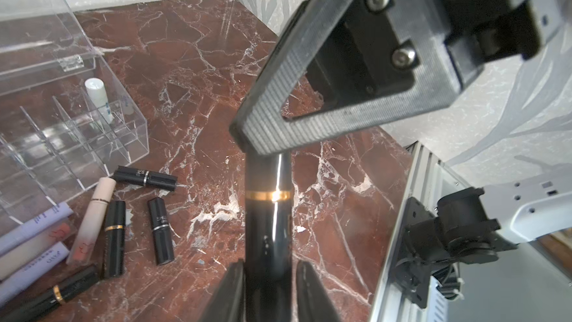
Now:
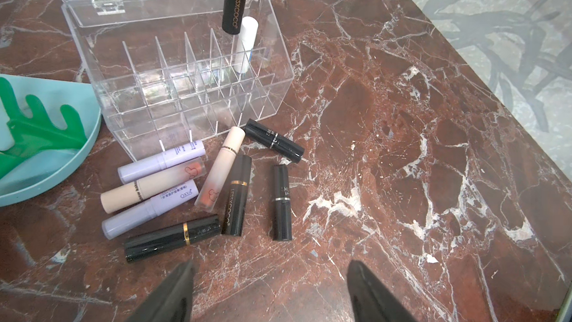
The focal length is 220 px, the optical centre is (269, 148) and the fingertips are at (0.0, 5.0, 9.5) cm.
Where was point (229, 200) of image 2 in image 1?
[105, 246]
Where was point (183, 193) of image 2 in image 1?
[50, 258]
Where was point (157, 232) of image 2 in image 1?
[24, 306]
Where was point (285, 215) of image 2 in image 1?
[164, 240]
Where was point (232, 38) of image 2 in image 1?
[84, 97]
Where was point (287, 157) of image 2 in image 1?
[164, 188]
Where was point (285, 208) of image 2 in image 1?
[164, 234]
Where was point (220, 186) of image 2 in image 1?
[94, 237]
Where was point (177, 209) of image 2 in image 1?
[48, 275]
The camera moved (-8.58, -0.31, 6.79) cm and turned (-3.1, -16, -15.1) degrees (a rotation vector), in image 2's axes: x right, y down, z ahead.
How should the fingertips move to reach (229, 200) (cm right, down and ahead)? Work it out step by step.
In image 1: (105, 246)
Lens distortion: small
Corrected for the turn = (105, 246) rotated by (3.1, 16, 15.1) degrees = (173, 188)
Parallax in x = 173 - 229 = -56 px
Pixels from centre = 173 - 269 = -96 px
Depth = (focal length * move right - pixels from centre * move ahead) / parallax = (220 * (-8.58) - (-96) * 6.79) / (-56) = (-1887.6 - (-651.84)) / (-56) = -1235.76 / (-56) = 22.1 cm
Right of the camera ≈ -4.0 cm
Down from the camera ≈ 4.9 cm
Offset = (right, down, depth) - fingertips = (-4.0, 4.9, 22.1) - (0.0, 5.0, 9.5) = (-4.0, -0.1, 12.6) cm
Between the fingers? no
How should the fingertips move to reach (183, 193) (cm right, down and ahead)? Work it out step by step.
In image 1: (50, 258)
Lens distortion: small
Corrected for the turn = (50, 258) rotated by (3.1, 16, 15.1) degrees = (136, 183)
Parallax in x = 136 - 183 = -47 px
Pixels from centre = 136 - 269 = -133 px
Depth = (focal length * move right - pixels from centre * move ahead) / parallax = (220 * (-8.58) - (-133) * 6.79) / (-47) = (-1887.6 - (-903.07)) / (-47) = -984.53 / (-47) = 20.9 cm
Right of the camera ≈ -8.2 cm
Down from the camera ≈ 4.0 cm
Offset = (right, down, depth) - fingertips = (-8.2, 4.0, 20.9) - (0.0, 5.0, 9.5) = (-8.2, -1.0, 11.4) cm
Between the fingers? no
